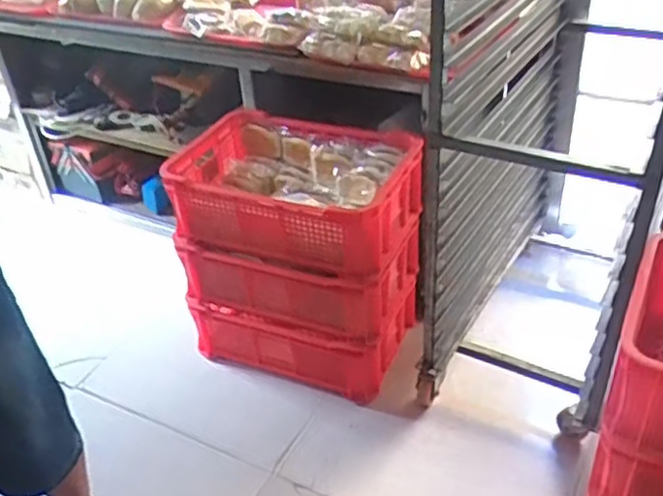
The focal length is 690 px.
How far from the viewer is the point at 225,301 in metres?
1.573

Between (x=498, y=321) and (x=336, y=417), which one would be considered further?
(x=498, y=321)

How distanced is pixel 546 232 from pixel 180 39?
108.0cm

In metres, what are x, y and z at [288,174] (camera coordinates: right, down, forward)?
(-0.100, -0.170, 1.599)

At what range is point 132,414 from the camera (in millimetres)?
1567

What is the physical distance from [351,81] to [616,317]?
723mm

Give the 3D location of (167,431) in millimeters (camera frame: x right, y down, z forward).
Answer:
(-364, 407, 1525)

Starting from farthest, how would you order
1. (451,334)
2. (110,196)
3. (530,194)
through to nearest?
1. (110,196)
2. (530,194)
3. (451,334)

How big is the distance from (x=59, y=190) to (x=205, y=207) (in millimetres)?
945

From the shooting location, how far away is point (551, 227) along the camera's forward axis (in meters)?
1.907

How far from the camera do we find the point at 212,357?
1679 millimetres

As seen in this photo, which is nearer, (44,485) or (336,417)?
(44,485)

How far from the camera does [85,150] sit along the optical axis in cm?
200.8

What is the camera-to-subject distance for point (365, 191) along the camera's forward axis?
146.8cm

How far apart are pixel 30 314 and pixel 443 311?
1.677 metres

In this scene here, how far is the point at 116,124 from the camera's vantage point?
1947 mm

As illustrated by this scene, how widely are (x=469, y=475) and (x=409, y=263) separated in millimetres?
479

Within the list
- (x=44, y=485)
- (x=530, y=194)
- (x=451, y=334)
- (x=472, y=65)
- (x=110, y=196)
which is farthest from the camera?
(x=110, y=196)

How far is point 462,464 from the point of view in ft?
4.723

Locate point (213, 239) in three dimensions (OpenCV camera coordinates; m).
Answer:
(-0.255, -0.018, 1.493)

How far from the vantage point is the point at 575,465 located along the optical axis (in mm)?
1396

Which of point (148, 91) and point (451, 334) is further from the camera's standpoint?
point (148, 91)

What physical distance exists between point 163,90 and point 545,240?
44.43 inches
